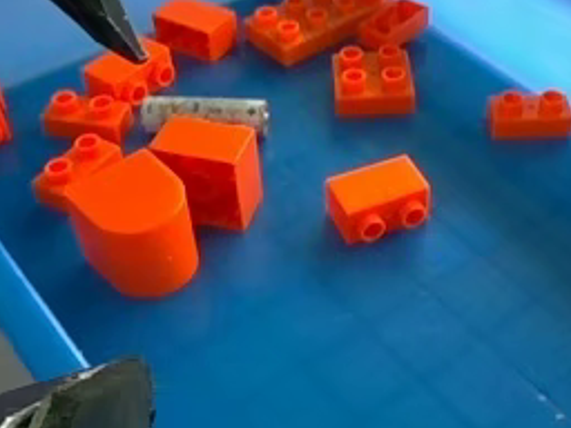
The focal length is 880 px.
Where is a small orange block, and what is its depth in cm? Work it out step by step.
Pixel: (382, 197)
Opposite edges: (331, 216), (426, 184)
Size in pixels = √((426 - 331)² + (216 - 184)²) = 100 px
Actual size ≈ 3.3 cm
Depth = focal length × actual size / size in pixels = 880 × 3.3 / 100 = 29.0 cm
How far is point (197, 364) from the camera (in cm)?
26.3
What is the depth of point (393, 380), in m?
0.259
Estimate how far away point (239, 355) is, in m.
0.265
